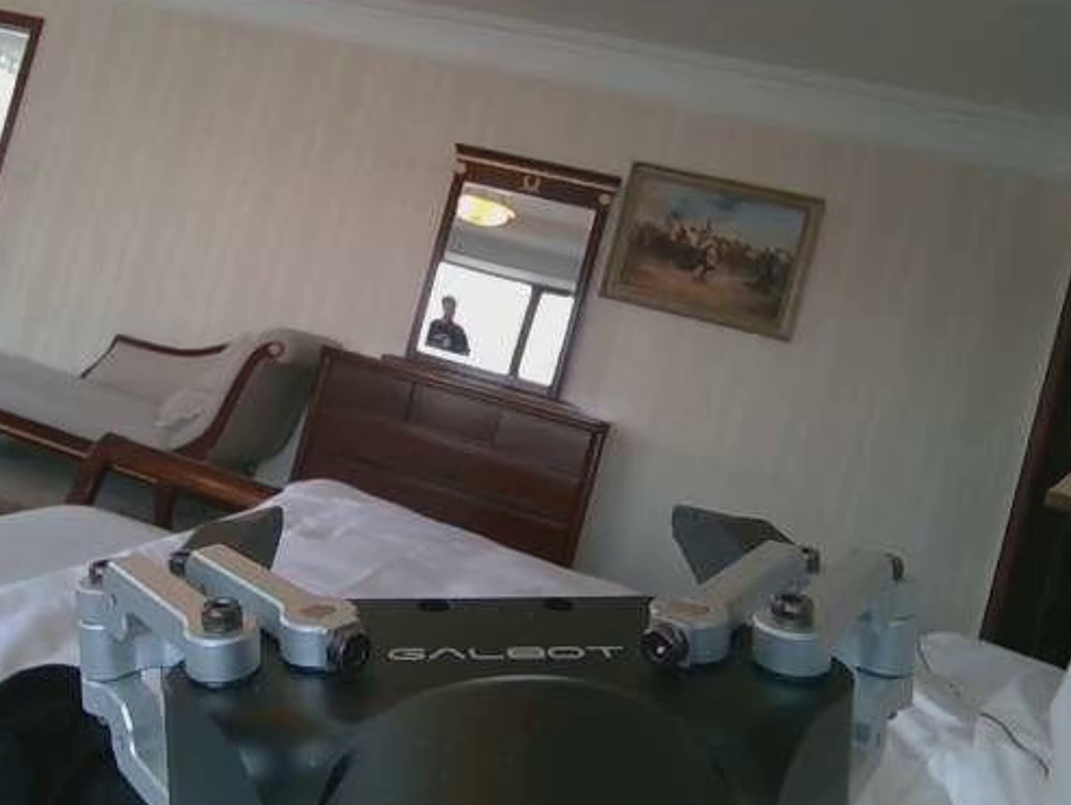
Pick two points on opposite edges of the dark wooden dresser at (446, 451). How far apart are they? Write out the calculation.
Physical size ≈ 112.7 cm
Endpoints: (309, 413), (591, 492)
Size in pixels = √((591 - 309)² + (492 - 413)²) = 293 px
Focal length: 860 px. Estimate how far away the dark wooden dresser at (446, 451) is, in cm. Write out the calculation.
Distance = focal length · physical size / size in pixels = 860 · 112.7 / 293 = 330.8 cm
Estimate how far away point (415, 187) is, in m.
3.855
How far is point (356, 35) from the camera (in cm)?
396.8
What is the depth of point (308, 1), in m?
4.027
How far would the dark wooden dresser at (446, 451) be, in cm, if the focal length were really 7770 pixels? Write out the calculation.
Distance = focal length · physical size / size in pixels = 7770 · 112.7 / 293 = 2988.7 cm
